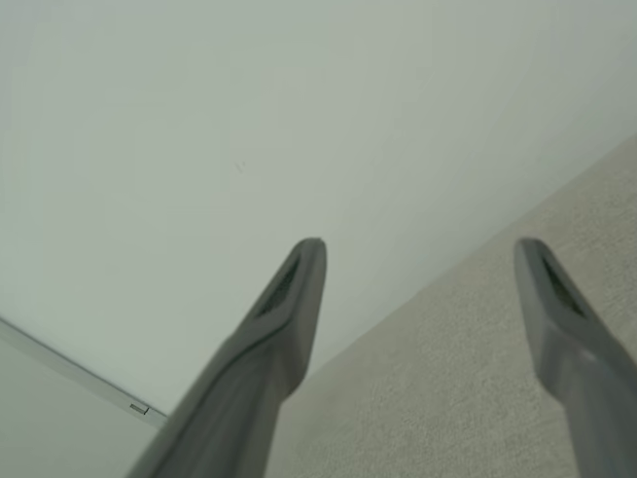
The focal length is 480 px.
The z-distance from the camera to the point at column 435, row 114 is 23in.
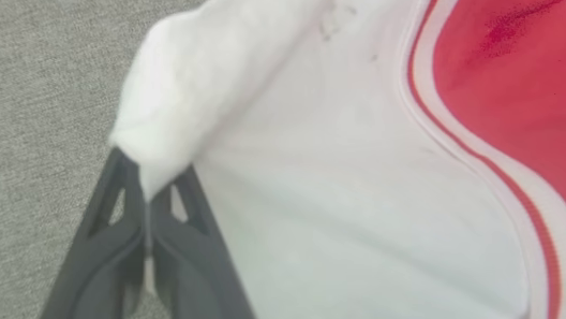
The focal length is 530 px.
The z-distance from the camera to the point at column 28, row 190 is 7in.
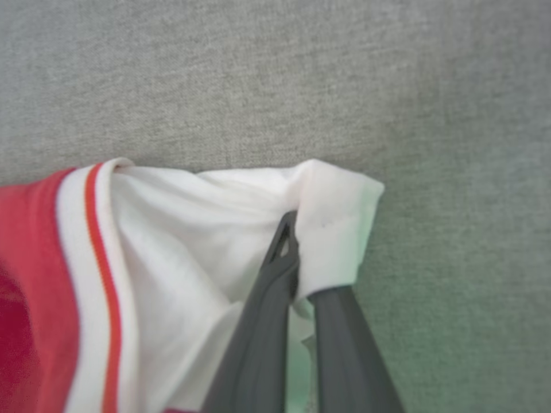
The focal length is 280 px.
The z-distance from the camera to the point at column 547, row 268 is 3in.
